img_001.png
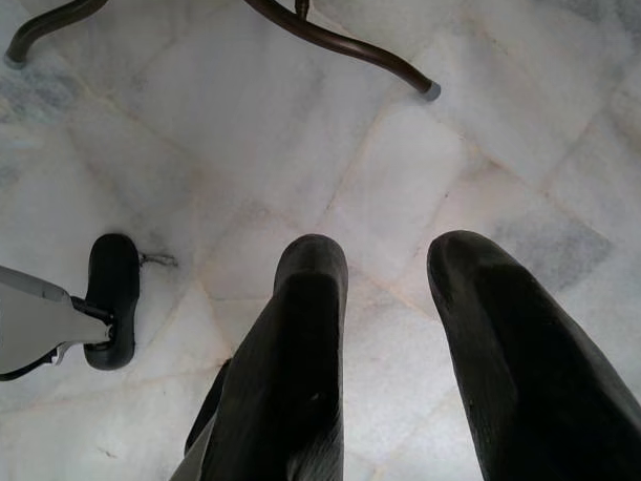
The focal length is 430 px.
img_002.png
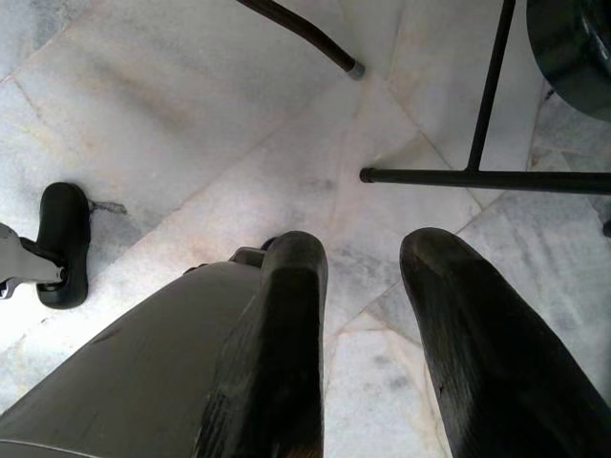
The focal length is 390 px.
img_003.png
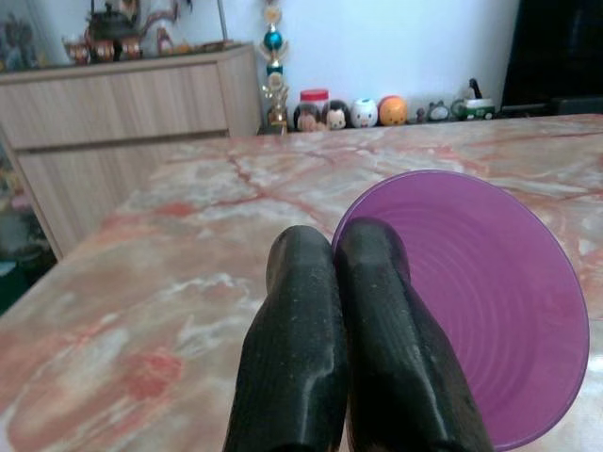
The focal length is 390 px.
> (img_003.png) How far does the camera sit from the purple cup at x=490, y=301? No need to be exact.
127 mm.
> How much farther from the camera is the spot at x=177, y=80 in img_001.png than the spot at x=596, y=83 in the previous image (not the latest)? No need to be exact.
389 mm.
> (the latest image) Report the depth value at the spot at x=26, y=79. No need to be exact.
893 mm.
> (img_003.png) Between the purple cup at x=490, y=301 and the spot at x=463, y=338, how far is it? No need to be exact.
15 mm.
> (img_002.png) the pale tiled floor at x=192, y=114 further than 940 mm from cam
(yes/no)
No.
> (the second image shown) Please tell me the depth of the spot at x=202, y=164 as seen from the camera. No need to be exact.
598 mm.
